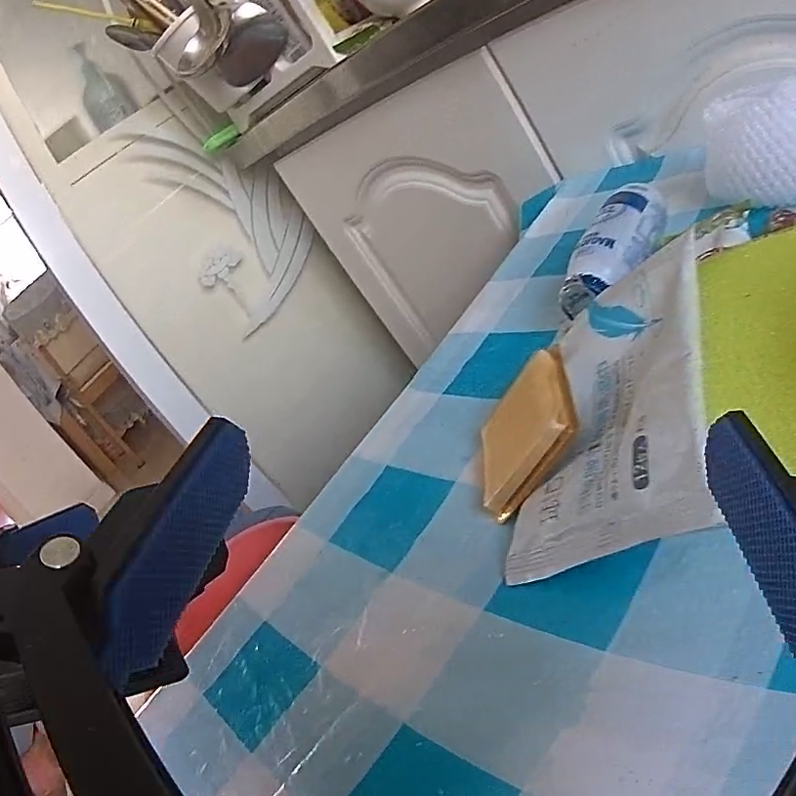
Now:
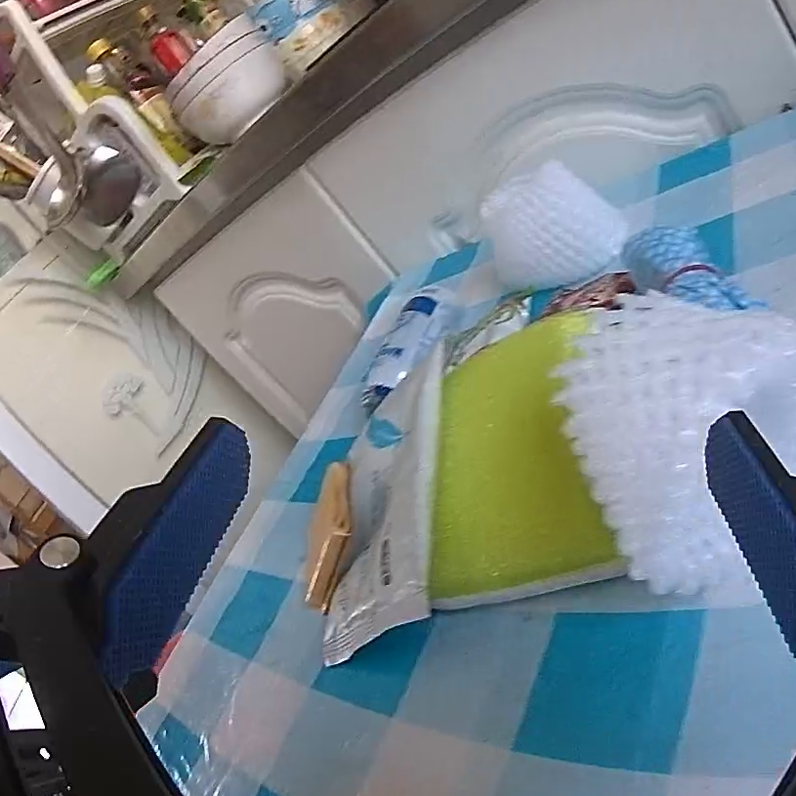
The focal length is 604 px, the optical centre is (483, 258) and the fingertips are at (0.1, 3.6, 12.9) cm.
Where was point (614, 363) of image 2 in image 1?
out of view
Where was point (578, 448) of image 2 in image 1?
out of view
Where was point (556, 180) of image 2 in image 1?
out of view
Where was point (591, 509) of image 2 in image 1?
out of view
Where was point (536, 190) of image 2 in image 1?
[776, 102]
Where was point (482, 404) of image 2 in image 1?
[742, 302]
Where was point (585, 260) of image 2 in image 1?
out of view
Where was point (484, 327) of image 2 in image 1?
[710, 231]
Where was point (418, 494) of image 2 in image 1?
[691, 386]
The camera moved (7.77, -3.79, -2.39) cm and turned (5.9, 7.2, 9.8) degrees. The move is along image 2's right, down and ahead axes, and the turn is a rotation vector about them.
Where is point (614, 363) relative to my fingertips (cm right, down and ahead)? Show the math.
Match in image 1: out of view, so can't triangulate
Depth by eye ≈ 16.5 cm
Right of the camera ≈ 3.7 cm
Down from the camera ≈ 3.0 cm
From the fingertips = (right, down, depth) − fingertips = (3.7, 3.0, 16.5) − (0.1, 3.6, 12.9) = (3.6, -0.6, 3.6) cm
Between the fingers? no
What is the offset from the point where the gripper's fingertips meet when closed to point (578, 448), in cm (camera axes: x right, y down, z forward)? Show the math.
Match in image 1: out of view, so can't triangulate
Depth by eye ≈ 16.9 cm
Right of the camera ≈ 2.8 cm
Down from the camera ≈ 5.6 cm
From the fingertips = (right, down, depth) − fingertips = (2.8, 5.6, 16.9) − (0.1, 3.6, 12.9) = (2.7, 2.0, 4.0) cm
Between the fingers? no
